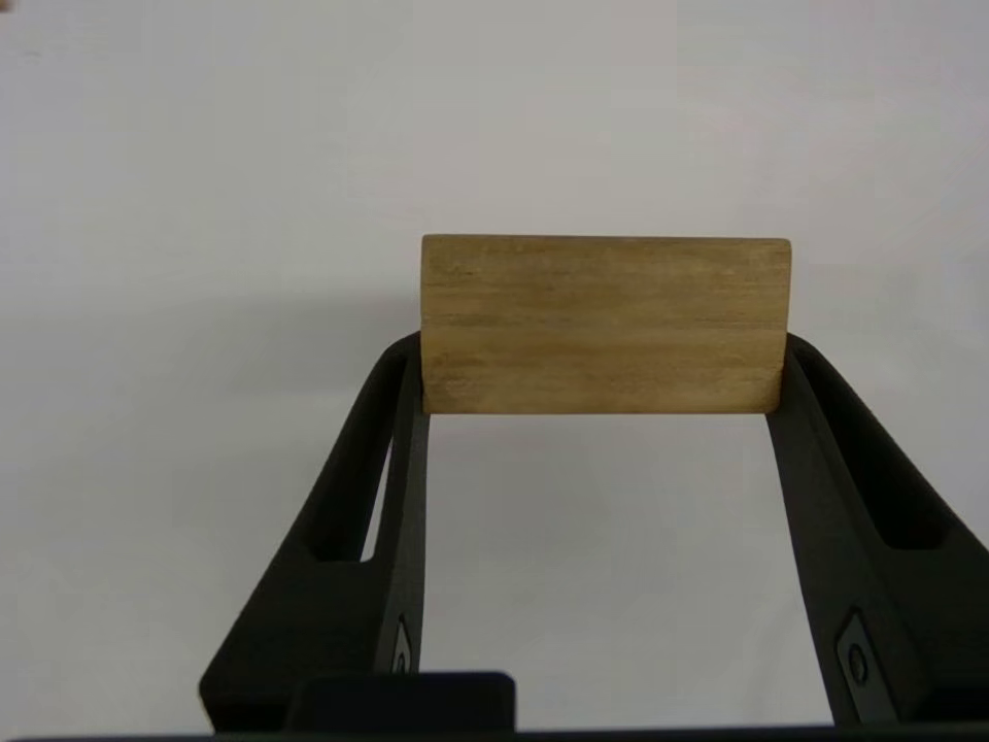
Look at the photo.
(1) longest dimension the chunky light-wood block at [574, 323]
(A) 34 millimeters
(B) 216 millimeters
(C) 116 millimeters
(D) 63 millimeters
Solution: (D)
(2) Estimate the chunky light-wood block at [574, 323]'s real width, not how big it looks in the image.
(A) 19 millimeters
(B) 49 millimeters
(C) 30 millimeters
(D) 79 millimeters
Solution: (C)
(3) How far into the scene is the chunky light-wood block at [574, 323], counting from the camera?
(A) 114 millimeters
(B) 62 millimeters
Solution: (A)
